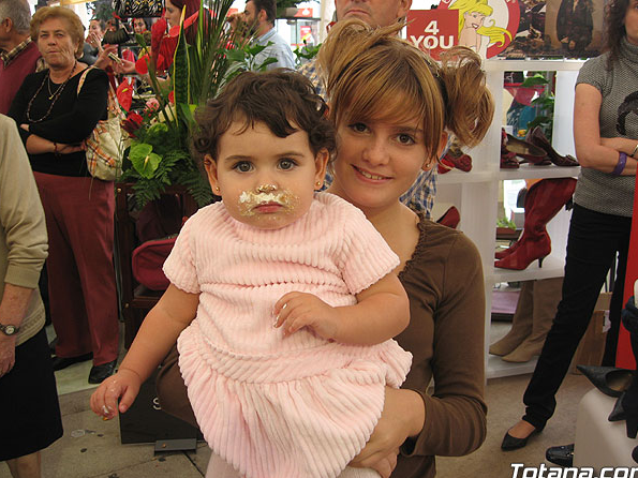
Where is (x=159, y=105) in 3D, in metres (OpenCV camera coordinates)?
(-0.64, -0.53, 2.45)

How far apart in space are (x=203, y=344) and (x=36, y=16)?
8.97 feet

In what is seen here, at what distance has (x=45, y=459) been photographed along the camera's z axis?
8.76 feet

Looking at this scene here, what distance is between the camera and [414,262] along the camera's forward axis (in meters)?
1.16

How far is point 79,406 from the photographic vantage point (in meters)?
3.06

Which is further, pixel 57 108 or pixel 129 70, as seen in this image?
pixel 129 70

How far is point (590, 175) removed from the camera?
8.67 ft

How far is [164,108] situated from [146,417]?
1.34 metres

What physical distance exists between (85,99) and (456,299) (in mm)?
2453

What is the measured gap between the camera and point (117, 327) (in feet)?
11.0

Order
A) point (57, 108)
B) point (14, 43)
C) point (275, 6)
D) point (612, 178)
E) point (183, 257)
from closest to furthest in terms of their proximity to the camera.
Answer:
point (183, 257)
point (612, 178)
point (57, 108)
point (14, 43)
point (275, 6)

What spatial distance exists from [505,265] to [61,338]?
2.50 metres

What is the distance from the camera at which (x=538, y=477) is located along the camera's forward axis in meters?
2.57

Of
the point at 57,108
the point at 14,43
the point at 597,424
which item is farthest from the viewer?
the point at 14,43

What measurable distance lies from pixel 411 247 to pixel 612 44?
1.94 meters

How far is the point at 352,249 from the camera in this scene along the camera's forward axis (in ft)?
3.29

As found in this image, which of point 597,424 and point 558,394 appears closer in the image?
point 597,424

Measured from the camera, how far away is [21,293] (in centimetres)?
187

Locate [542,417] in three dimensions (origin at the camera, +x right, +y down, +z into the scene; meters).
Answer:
(1.00, 0.80, 2.78)

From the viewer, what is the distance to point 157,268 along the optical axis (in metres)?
2.53

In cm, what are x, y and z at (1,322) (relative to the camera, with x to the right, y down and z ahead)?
(-95, 25, 185)

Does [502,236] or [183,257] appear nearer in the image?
[183,257]

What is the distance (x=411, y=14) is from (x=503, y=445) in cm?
191
